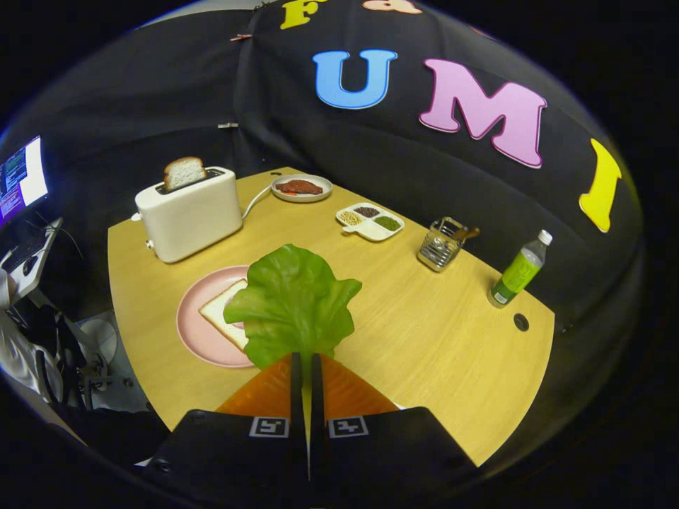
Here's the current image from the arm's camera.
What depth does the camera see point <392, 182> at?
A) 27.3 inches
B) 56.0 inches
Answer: A)
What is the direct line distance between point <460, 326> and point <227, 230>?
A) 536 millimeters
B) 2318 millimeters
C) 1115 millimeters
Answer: A)
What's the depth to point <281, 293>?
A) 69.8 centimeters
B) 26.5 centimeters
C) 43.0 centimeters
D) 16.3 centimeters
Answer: D)
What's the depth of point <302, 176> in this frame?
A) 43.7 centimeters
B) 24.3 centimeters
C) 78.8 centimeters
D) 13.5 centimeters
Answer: C)
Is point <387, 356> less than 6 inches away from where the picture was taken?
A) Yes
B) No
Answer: B)
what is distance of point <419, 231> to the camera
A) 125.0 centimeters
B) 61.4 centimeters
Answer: B)
